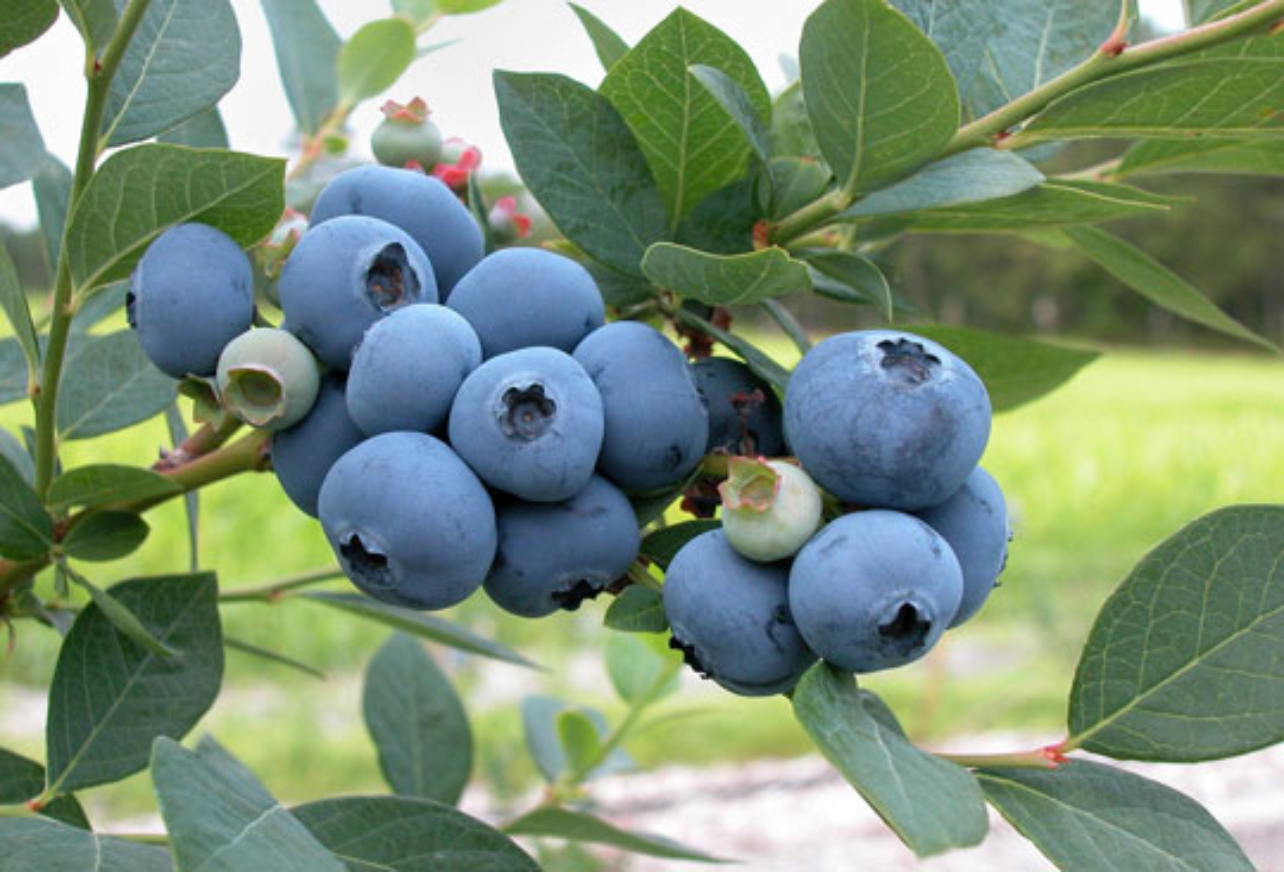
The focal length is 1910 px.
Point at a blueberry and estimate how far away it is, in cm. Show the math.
Position in the image: (885, 419)
Edges: (785, 393), (985, 443)
Apparent size = sqrt((985 - 785)^2 + (443 - 393)^2) = 206 px
Actual size ≈ 1.8 cm
Distance = focal length * actual size / apparent size = 1910 * 1.8 / 206 = 16.7 cm
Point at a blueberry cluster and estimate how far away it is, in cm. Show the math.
Position in the image: (436, 395)
Edges: (155, 243), (674, 485)
Apparent size = sqrt((674 - 155)^2 + (485 - 243)^2) = 573 px
Actual size ≈ 5.3 cm
Distance = focal length * actual size / apparent size = 1910 * 5.3 / 573 = 17.7 cm
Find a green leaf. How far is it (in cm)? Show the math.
Position in the image: (1045, 207)
Edges: (911, 222), (1180, 200)
Apparent size = sqrt((1180 - 911)^2 + (222 - 200)^2) = 270 px
Actual size ≈ 2.6 cm
Distance = focal length * actual size / apparent size = 1910 * 2.6 / 270 = 18.4 cm
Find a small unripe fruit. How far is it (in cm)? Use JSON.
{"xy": [769, 509], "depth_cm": 16.6}
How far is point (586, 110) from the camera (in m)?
0.19
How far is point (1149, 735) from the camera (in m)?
0.18
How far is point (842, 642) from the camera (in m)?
0.16
